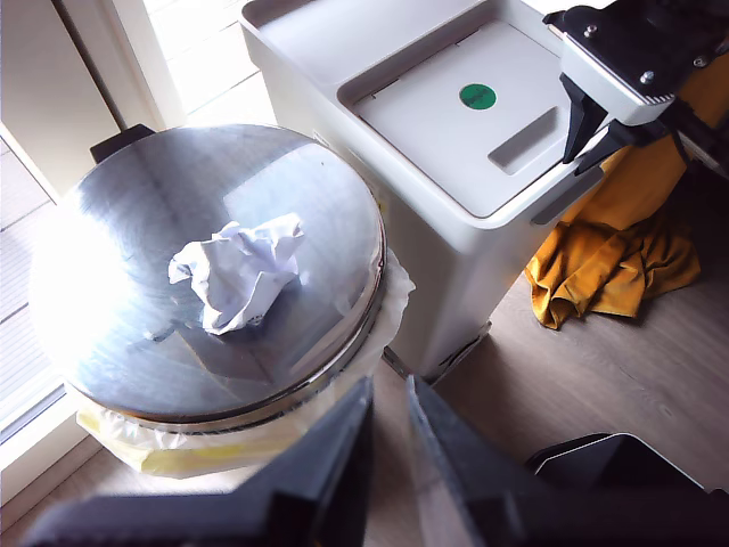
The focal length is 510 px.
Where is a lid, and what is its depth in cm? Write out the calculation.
Pixel: (125, 335)
Edge pixels: (33, 278), (379, 278)
Size in the image = 379 - 33 = 346 px
Real size: about 28.0 cm
Depth = focal length * real size / size in the image = 510 * 28.0 / 346 = 41.3 cm
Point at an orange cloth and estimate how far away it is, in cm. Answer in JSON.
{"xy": [613, 253], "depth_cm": 118.9}
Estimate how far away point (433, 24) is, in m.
0.563
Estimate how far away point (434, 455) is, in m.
0.094
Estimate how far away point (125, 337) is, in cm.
39.3
